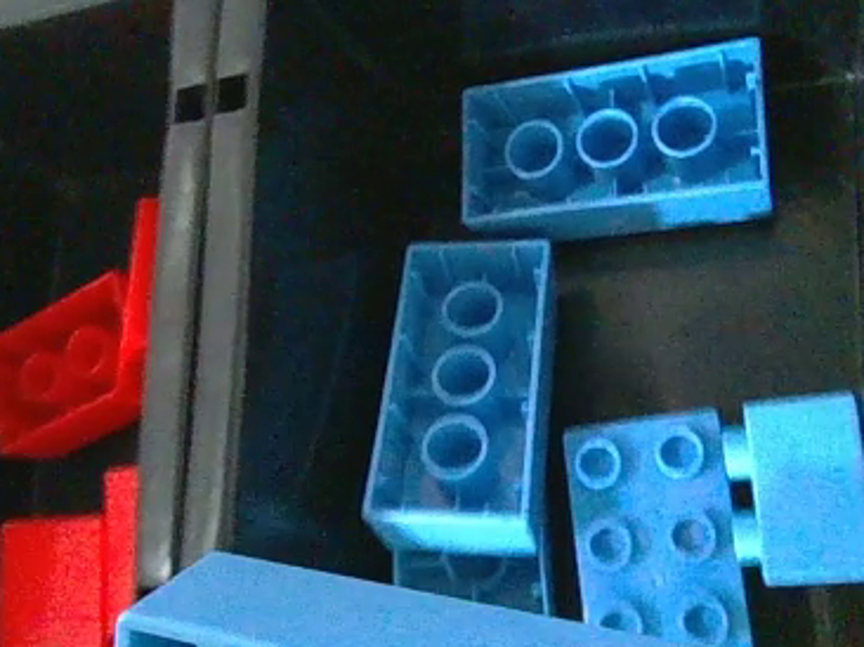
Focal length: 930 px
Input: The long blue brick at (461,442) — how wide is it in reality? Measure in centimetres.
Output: 3.2 centimetres.
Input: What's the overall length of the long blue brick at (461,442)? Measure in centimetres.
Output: 6.5 centimetres.
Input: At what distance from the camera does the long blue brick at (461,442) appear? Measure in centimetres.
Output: 18.4 centimetres.
